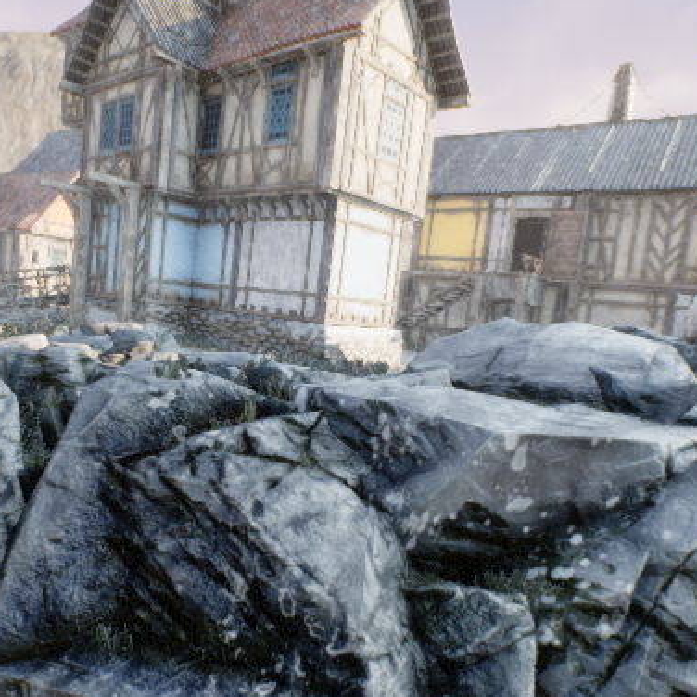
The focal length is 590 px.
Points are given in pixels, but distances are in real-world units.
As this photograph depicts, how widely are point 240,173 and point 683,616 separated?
12383 mm

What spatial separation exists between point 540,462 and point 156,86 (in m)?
12.8

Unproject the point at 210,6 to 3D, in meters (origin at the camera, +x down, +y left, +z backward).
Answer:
(-10.25, 4.20, -17.66)

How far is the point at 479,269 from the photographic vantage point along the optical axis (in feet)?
73.0

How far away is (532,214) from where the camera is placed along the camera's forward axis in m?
21.3

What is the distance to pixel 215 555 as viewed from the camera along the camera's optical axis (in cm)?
744

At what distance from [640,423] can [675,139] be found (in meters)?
14.7

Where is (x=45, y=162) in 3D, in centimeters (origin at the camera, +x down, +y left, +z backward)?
(-1048, 1705, -3174)

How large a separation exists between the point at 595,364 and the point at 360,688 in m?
6.92

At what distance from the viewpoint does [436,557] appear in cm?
861

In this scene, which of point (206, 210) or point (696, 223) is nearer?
point (206, 210)

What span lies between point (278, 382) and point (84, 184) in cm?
1152

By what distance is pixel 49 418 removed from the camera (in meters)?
9.16

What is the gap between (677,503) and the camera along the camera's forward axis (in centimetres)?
913

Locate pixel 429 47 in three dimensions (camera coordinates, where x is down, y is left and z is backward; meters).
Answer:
(-7.63, -1.95, -15.59)

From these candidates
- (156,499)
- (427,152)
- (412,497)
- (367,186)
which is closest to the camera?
(156,499)

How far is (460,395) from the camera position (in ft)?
31.8

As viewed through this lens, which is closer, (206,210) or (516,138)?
(206,210)

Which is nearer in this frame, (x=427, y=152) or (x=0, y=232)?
(x=427, y=152)

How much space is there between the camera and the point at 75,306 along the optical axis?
1666cm

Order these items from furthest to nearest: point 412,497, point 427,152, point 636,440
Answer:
point 427,152
point 636,440
point 412,497

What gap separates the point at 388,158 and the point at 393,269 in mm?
2812

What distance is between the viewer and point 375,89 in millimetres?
13932
